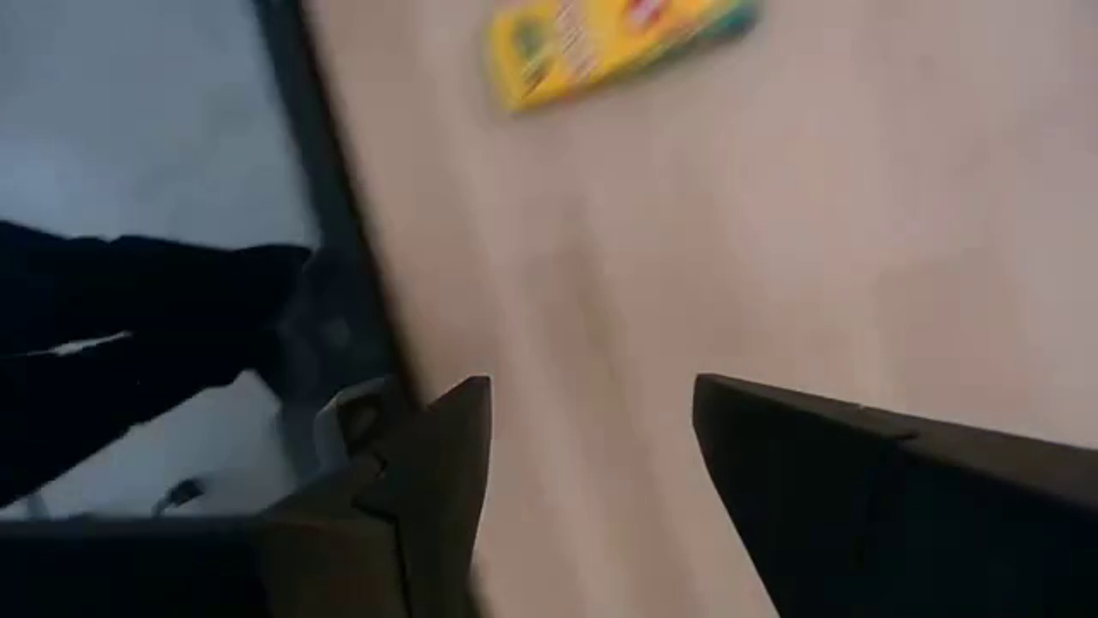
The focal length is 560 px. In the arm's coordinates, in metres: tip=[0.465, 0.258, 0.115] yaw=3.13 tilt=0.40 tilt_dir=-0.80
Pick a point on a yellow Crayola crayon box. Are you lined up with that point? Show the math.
Yellow Crayola crayon box: at (567, 43)
Going straight down, the gripper lands at: (660, 330)
Gap right in the image ≈ -0.036 m
Gap up in the image ≈ 0.111 m
Image right, in the arm's axes = (cos(yaw), sin(yaw)) = (cos(3.13), sin(3.13)) = (-1.000, 0.012)
Image up, in the arm's axes = (-sin(yaw), cos(yaw)) = (-0.012, -1.000)
Move = gap right × image right + gap up × image up = -0.036 × (-1.000, 0.012) + 0.111 × (-0.012, -1.000) = (0.035, -0.111) m
Target = tip + move = (0.465, 0.258) + (0.035, -0.111) = (0.500, 0.147) m
Length of the move = √(0.035² + (-0.111)²) = 0.116 m
Lined up (within 0.02 m)? 0.116 ≥ 0.02, so no
